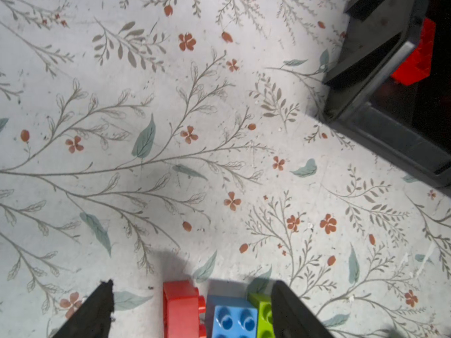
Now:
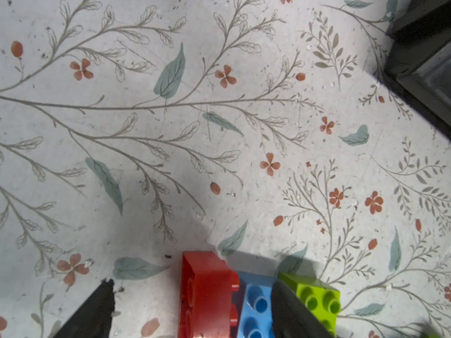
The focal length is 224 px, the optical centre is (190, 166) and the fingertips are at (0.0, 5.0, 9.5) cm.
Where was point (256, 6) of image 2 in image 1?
[210, 77]
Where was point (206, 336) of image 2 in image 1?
out of view
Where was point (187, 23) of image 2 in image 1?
[155, 98]
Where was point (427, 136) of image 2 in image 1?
[370, 161]
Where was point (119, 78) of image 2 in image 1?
[104, 147]
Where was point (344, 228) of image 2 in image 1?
[304, 249]
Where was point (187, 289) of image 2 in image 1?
[163, 314]
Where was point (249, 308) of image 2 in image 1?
[219, 326]
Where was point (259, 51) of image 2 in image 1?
[215, 111]
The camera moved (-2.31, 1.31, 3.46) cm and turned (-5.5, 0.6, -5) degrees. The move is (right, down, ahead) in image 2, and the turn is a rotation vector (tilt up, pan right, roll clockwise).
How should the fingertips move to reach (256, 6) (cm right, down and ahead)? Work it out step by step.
Same point in image 1: (210, 77)
Lens distortion: small
With the camera's turn undone = (210, 77) rotated by (5.5, -0.6, 5) degrees = (217, 53)
Parallax in y = 53 - 6 = 47 px
Pixels from centre = 53 - 166 = -113 px
Depth = (focal length * move down - pixels from centre * move ahead) / parallax = (224 * 1.31 - (-113) * 3.46) / 47 = (293.44 - (-390.98)) / 47 = 684.42 / 47 = 14.6 cm
Right of the camera ~ 4.3 cm
Down from the camera ~ -9.8 cm
From the fingertips = (right, down, depth) - fingertips = (4.3, -9.8, 14.6) - (0.0, 5.0, 9.5) = (4.3, -14.8, 5.1) cm
Between the fingers? no
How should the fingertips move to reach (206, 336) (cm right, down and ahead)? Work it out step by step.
Same point in image 1: out of view, so can't triangulate
Depth ~ 10.4 cm
Right of the camera ~ 0.8 cm
Down from the camera ~ 7.4 cm
From the fingertips = (right, down, depth) - fingertips = (0.8, 7.4, 10.4) - (0.0, 5.0, 9.5) = (0.8, 2.4, 0.9) cm
Between the fingers? no
